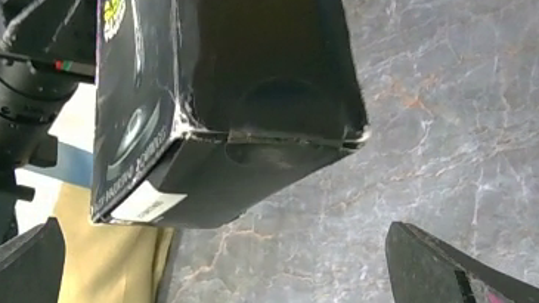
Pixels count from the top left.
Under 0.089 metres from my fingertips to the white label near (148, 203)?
yep

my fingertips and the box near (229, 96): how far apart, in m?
about 0.038 metres

